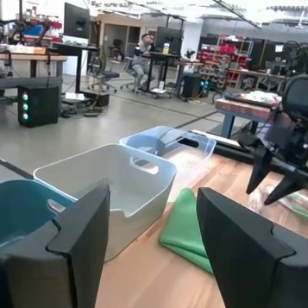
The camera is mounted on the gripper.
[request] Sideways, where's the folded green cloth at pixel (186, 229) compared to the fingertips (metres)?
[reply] 0.071 m to the right
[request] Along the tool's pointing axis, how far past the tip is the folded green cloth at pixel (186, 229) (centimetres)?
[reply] around 24.4 cm
